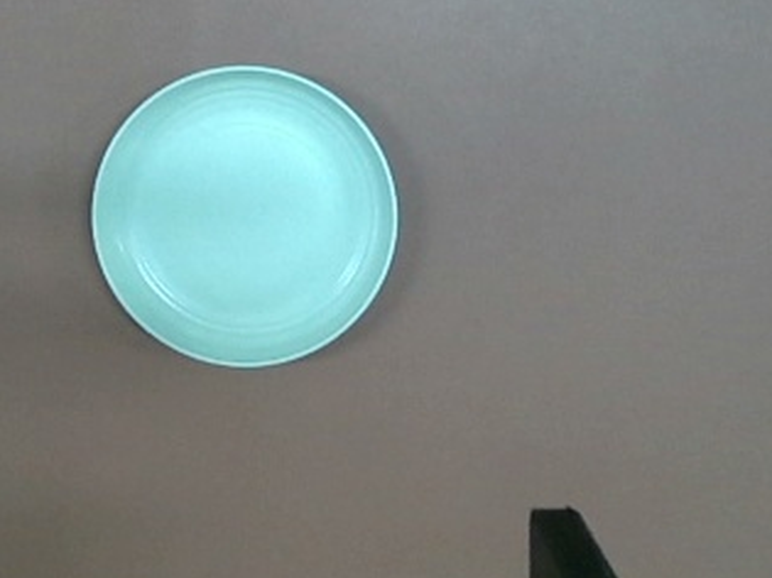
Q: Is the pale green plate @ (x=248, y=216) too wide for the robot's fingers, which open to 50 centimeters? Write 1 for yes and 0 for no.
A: 0
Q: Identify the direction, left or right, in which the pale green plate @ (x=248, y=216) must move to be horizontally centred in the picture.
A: right
